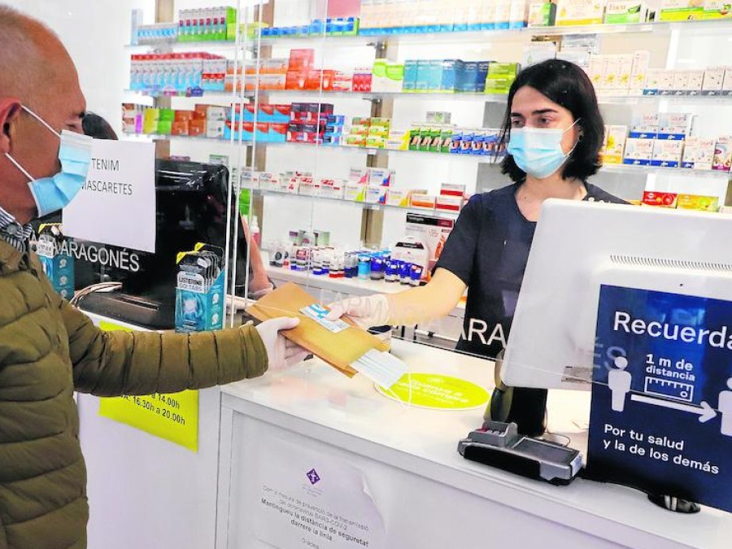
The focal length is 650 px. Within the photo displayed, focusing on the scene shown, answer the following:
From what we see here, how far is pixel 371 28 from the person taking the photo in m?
4.37

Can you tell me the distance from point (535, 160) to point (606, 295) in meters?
1.20

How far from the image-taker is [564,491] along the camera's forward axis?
1.16 meters

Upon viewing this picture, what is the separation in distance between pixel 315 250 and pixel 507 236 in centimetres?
188

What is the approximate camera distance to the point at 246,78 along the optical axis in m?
1.93

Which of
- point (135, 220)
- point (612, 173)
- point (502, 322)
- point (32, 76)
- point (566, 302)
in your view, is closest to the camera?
point (32, 76)

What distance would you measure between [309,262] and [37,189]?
9.52 feet

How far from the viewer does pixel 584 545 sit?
3.72 feet

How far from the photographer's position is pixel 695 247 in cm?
114

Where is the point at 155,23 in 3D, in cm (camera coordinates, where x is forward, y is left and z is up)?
(459, 152, 181)

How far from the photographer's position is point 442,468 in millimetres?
1224

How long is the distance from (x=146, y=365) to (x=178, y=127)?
13.3ft

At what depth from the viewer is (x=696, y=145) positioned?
3525 mm

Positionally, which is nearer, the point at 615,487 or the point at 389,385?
the point at 615,487

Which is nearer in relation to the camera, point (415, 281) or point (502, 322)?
point (502, 322)

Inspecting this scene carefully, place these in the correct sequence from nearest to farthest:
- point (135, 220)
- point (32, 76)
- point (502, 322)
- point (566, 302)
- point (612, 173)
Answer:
point (32, 76), point (566, 302), point (135, 220), point (502, 322), point (612, 173)

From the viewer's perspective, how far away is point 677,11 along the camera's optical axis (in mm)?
3518

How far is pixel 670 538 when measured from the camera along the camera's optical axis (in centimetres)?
106

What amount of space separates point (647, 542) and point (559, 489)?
15cm

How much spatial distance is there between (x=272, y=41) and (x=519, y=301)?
366cm

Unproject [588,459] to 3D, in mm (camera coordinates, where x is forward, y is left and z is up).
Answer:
(1214, -404, -337)

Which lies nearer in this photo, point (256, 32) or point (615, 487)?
point (615, 487)

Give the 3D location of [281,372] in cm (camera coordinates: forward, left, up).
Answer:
(167, 22, -25)
